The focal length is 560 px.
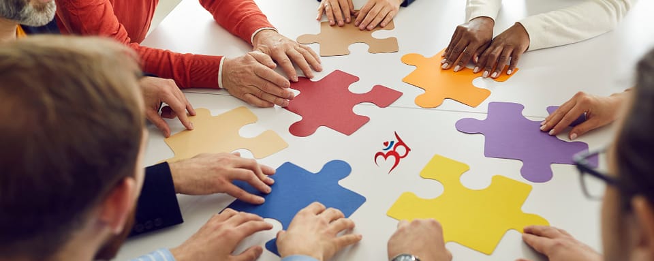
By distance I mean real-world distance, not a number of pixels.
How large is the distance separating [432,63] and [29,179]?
3.84ft

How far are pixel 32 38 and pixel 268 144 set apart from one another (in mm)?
676

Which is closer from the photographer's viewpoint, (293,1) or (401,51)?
(401,51)

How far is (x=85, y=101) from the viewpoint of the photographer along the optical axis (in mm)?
647

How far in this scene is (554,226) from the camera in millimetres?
1071

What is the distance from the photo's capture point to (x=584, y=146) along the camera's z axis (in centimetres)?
126

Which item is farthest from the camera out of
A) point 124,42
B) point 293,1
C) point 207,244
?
point 293,1

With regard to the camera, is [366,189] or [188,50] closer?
[366,189]

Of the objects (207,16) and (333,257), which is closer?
(333,257)

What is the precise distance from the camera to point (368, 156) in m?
1.27

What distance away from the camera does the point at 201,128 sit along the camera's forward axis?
1403mm

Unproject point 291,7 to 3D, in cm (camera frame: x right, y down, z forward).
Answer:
(-12, -42, 192)

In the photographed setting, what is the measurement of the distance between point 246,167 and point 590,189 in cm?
69

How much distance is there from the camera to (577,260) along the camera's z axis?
974mm

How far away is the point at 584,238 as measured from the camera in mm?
1045

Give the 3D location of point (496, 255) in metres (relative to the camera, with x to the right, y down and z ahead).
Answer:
(0.31, 0.23, 1.03)

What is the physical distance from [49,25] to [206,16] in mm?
489

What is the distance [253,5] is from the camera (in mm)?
1829

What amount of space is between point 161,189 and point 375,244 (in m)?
0.45

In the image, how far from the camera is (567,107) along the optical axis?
4.28ft

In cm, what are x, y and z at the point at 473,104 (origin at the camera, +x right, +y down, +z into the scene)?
(37, -7, 141)

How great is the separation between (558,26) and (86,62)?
1.33m

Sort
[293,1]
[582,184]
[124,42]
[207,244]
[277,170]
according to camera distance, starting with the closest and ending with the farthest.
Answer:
[582,184]
[207,244]
[277,170]
[124,42]
[293,1]
